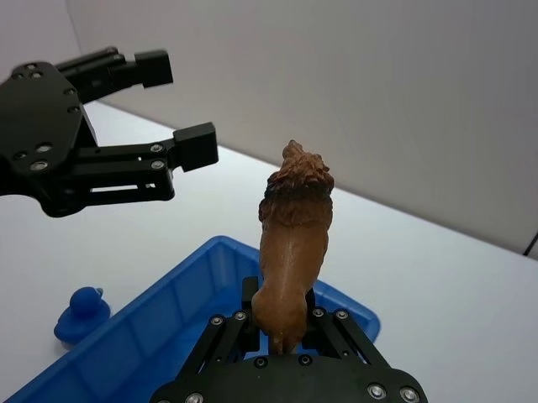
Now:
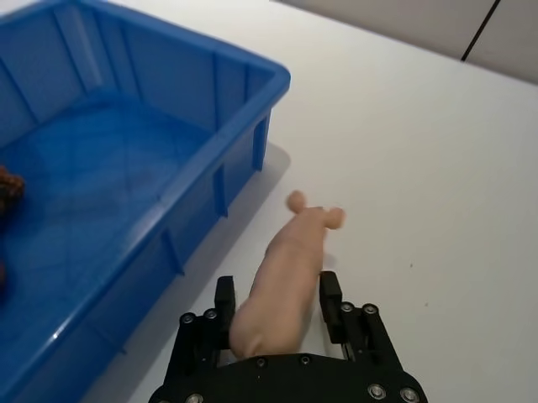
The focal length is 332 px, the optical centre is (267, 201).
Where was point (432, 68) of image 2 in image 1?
[497, 266]
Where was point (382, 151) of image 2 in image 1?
[459, 363]
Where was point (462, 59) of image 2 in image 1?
[524, 254]
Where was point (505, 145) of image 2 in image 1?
out of view
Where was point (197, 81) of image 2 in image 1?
hidden
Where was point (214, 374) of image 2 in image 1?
on the gripper
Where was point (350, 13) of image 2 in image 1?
[416, 207]
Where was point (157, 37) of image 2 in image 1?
hidden
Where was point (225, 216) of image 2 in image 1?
out of view
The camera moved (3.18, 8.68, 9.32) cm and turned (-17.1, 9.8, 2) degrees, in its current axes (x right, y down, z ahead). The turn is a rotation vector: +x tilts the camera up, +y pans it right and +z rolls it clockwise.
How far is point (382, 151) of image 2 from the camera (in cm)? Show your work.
In image 1: (459, 363)
Lens distortion: small
Corrected for the turn = (459, 363) rotated by (17.1, -9.8, -2) degrees = (380, 241)
Shift in y = 241 - 151 = 90 px
Pixels from centre = 241 - 201 = 40 px
Depth = (focal length × move down - pixels from centre × move ahead) / shift = (332 × 8.68 - 40 × 9.32) / 90 = (2881.76 - 372.8) / 90 = 2508.96 / 90 = 27.9 cm
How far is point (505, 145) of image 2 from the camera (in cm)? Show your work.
In image 1: out of view, so can't triangulate
Estimated depth ≈ 28.5 cm
